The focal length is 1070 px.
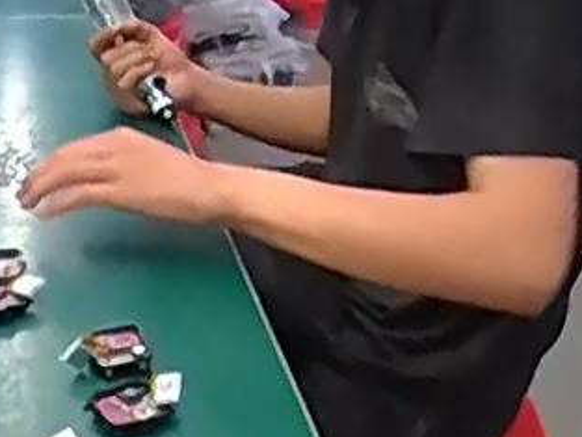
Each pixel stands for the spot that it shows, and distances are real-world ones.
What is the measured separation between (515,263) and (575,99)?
12.1 cm

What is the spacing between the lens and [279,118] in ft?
3.814

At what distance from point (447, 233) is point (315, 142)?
1.335ft

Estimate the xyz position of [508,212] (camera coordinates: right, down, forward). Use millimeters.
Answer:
(150, -4, 766)

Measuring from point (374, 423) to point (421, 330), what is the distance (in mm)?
96

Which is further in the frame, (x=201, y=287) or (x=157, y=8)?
(x=157, y=8)

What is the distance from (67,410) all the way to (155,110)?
49.1 centimetres

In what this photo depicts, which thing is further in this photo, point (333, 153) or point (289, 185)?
point (333, 153)

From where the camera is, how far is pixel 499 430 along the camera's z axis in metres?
1.028

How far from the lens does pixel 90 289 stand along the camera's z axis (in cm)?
83.3

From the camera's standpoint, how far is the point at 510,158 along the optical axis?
2.597 feet

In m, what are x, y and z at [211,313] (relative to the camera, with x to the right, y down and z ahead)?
(-0.058, 0.068, 0.777)

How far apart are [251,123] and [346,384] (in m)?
0.312

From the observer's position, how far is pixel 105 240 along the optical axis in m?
0.844

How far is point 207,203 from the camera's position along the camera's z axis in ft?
2.636

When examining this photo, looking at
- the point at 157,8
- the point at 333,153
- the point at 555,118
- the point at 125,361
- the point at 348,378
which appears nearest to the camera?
the point at 125,361

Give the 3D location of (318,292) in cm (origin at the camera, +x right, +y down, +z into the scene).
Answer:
(2.5, 6.9, 101.4)

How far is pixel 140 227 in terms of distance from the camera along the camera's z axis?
0.844m

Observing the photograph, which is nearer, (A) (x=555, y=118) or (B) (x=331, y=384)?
(A) (x=555, y=118)

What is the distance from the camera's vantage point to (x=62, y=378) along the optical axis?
67.2 centimetres

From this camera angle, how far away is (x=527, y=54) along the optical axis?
75.6cm

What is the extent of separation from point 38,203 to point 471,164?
32.6 cm

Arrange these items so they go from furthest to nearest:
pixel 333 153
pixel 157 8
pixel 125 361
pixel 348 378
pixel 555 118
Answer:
pixel 157 8
pixel 333 153
pixel 348 378
pixel 555 118
pixel 125 361
